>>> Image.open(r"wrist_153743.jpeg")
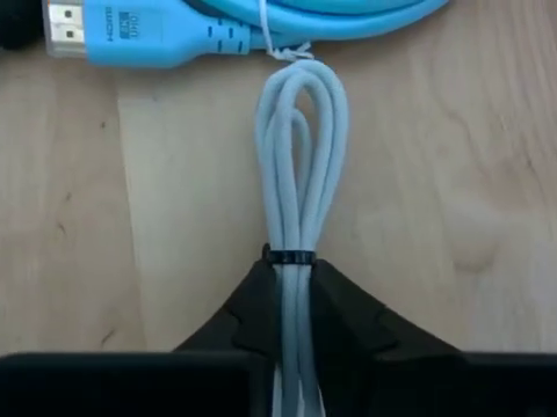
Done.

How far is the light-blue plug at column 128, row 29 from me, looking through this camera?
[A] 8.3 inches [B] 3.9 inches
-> [B] 3.9 inches
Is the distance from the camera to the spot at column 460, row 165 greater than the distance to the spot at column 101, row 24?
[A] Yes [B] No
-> [A] Yes
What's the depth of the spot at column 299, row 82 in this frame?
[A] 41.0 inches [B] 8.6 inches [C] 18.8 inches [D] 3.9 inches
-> [D] 3.9 inches
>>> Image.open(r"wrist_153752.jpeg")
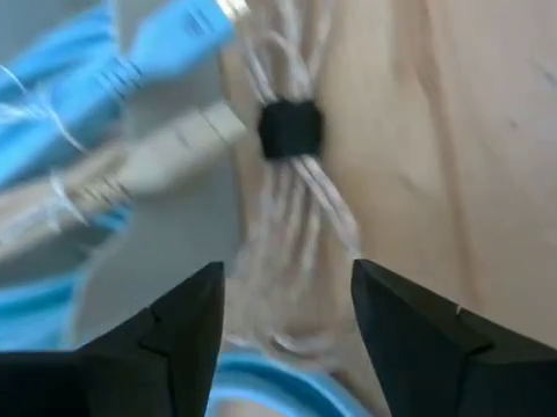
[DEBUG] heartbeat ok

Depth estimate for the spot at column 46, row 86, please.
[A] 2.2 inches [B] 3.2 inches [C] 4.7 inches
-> [C] 4.7 inches
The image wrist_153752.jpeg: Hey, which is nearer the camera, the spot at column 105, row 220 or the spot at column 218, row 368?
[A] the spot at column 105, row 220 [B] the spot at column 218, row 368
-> [A] the spot at column 105, row 220
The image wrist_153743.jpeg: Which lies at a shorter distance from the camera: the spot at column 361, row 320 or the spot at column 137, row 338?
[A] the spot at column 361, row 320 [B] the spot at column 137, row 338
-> [A] the spot at column 361, row 320
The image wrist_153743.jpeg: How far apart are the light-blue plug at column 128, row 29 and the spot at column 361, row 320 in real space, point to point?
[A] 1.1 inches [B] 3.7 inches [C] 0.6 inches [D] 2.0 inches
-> [B] 3.7 inches
